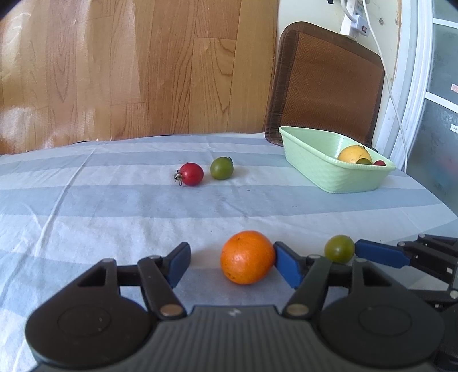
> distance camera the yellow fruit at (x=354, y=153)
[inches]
Around 11.5 inches.
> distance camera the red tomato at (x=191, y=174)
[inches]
Around 9.5 inches.
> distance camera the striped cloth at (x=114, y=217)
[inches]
Around 7.4 inches.
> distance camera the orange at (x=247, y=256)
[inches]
Around 5.2 inches.
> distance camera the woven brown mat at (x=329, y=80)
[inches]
Around 17.2 inches.
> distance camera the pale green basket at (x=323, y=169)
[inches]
Around 10.3 inches.
